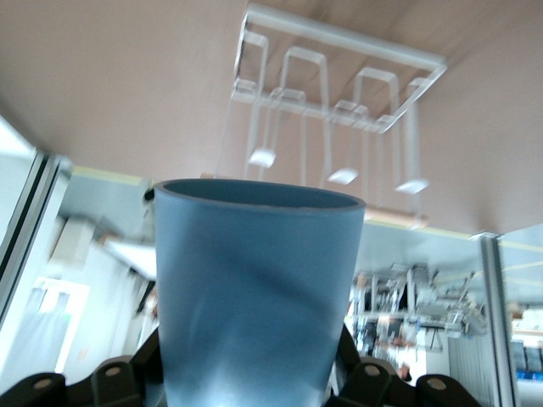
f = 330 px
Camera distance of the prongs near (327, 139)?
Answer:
521 mm
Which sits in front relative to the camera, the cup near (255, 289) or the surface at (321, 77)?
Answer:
The cup near (255, 289)
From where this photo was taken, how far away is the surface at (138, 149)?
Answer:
629 mm
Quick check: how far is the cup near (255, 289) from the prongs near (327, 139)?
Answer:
443 mm
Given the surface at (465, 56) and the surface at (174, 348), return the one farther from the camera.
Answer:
The surface at (465, 56)
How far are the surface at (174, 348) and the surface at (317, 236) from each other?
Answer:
69 mm
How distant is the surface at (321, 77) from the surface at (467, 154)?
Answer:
297 mm
